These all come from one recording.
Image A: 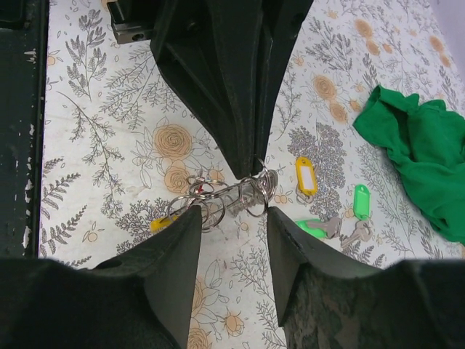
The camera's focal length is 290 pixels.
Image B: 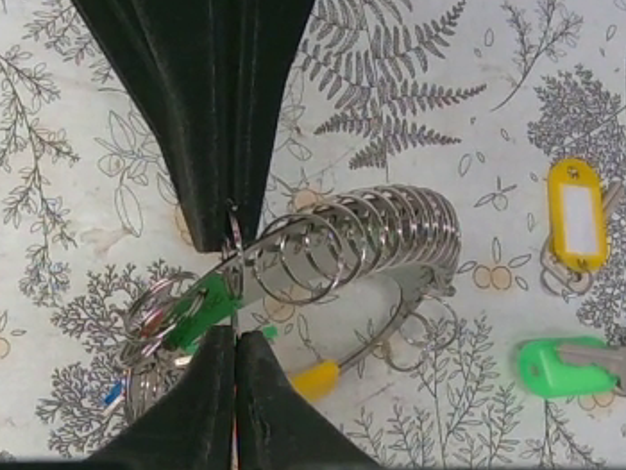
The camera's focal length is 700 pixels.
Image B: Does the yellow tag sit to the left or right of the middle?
right

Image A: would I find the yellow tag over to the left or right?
right

